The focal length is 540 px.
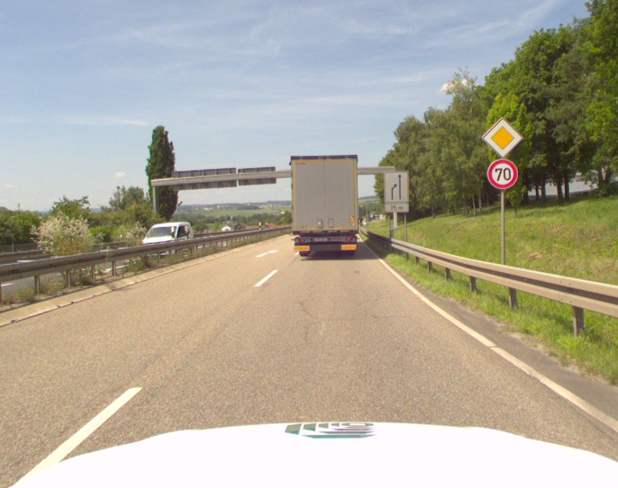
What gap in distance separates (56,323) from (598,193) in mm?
37513

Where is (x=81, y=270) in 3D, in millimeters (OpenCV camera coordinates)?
(-5412, 616, 13158)

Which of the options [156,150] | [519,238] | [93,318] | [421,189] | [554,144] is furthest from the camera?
[156,150]

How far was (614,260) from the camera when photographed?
39.9 feet

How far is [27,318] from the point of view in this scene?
945 centimetres

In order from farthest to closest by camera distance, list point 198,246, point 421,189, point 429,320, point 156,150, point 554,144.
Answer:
point 156,150, point 421,189, point 554,144, point 198,246, point 429,320

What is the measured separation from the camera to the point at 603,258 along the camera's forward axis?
504 inches

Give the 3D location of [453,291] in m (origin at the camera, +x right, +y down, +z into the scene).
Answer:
(2.82, 0.89, 10.56)

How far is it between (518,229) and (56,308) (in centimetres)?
1828

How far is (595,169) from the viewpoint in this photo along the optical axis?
3258 cm

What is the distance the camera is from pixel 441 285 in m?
11.1

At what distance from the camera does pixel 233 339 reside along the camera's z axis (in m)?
7.17

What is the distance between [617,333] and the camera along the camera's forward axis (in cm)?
629

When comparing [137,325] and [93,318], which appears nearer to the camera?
[137,325]

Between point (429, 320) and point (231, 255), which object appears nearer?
point (429, 320)

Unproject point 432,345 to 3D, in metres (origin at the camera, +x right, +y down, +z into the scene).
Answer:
(1.48, 1.20, 6.57)

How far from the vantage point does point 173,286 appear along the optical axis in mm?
13372

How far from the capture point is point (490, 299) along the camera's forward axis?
8978 millimetres

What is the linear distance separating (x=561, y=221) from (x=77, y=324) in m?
17.7

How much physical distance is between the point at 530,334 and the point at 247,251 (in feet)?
75.8

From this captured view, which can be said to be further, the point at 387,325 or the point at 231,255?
the point at 231,255

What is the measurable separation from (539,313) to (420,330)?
1.58 metres

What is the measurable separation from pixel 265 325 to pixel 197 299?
10.5ft
